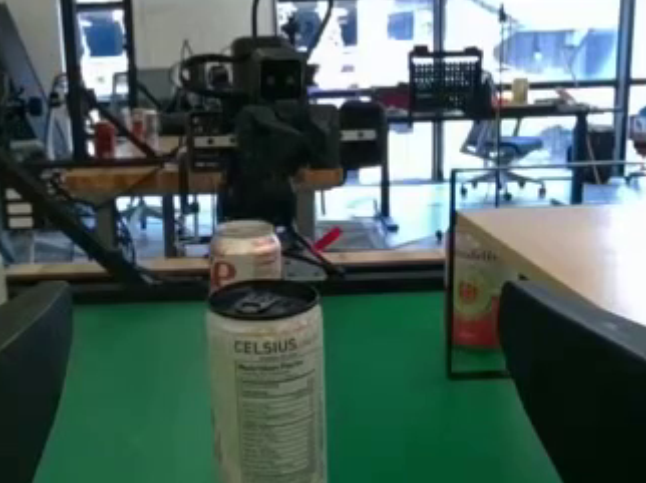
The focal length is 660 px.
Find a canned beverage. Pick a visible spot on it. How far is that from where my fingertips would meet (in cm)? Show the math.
Where the fingertips would meet: pixel (302, 318), depth ≈ 10.9 cm
Canned beverage: pixel (263, 311), depth ≈ 27.8 cm
Forward = object depth - fingertip depth = 27.8 - 10.9 = 16.9 cm
Right of the fingertips ≈ 0.0 cm
Down from the fingertips ≈ 2.6 cm
Straight-line distance = √(forward² + right² + down²) = √(16.9² + 0.0² + 2.6²) = 17.1 cm
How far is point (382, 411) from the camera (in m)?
0.542
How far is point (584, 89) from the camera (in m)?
4.329
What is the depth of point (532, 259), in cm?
39.2
